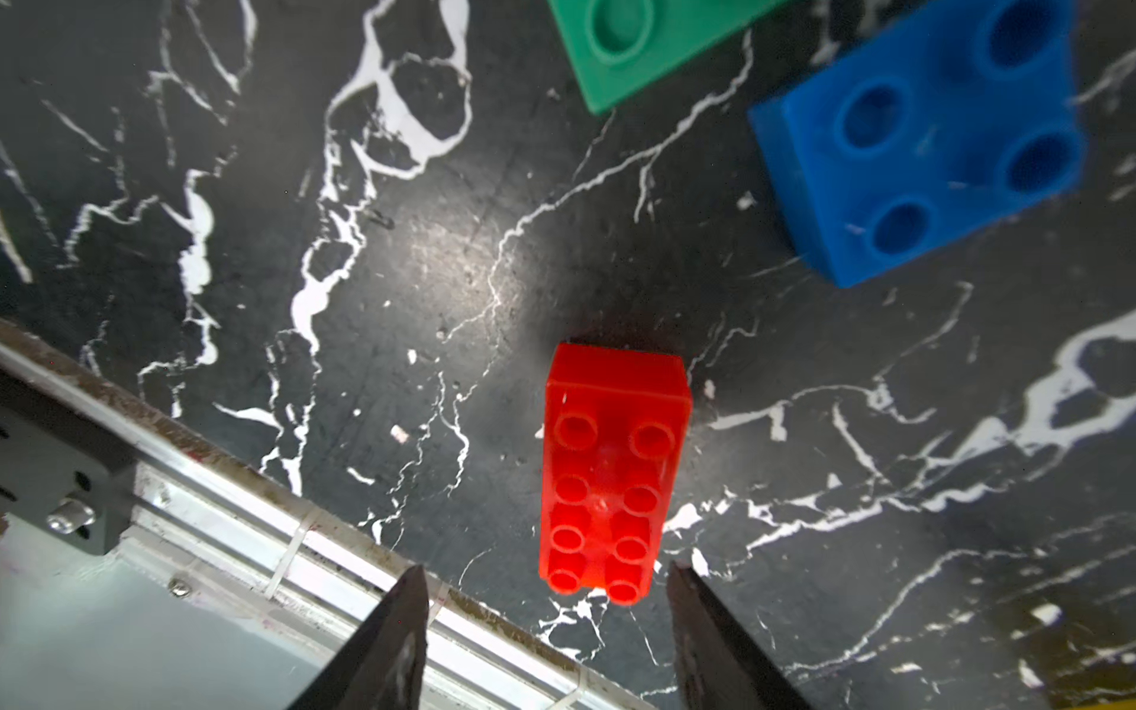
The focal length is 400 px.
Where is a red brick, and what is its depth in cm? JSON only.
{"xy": [615, 474], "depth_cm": 9.0}
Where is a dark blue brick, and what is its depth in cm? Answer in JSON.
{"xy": [922, 142], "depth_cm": 6.0}
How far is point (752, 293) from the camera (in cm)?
9.1
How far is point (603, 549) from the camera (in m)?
0.10
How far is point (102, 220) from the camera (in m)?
0.11
